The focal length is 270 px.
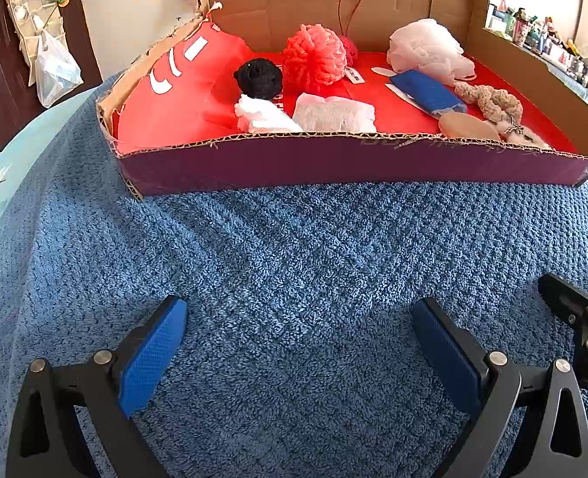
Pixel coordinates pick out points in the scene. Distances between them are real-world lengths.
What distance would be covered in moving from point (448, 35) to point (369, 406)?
0.318 m

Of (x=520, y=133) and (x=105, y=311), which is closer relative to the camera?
(x=105, y=311)

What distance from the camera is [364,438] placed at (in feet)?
0.245

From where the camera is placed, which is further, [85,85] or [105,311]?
[85,85]

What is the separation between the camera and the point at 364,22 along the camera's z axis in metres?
0.250

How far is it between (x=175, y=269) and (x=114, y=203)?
0.068m

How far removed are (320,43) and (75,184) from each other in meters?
0.207

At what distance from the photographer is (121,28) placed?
82.8 cm

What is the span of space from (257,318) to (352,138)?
0.082 metres

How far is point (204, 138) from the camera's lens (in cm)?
15.4

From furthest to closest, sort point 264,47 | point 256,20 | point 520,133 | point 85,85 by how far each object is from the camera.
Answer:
point 85,85 → point 264,47 → point 256,20 → point 520,133

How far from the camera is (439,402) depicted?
79mm

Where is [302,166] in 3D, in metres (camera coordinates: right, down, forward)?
(0.004, -0.034, 0.123)

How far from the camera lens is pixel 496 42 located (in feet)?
0.634

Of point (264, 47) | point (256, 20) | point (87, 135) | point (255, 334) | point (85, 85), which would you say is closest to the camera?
point (255, 334)

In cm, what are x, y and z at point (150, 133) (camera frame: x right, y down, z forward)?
(-8.4, -6.0, 13.3)

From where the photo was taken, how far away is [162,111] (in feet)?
0.492

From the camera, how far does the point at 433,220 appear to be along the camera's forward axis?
0.128 m

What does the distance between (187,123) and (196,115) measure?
1.1 cm

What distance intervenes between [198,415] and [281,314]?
53 millimetres

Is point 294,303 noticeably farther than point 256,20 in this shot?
No

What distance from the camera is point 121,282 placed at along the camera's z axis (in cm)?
11.0

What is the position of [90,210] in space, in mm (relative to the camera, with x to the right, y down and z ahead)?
(-129, -16, 136)
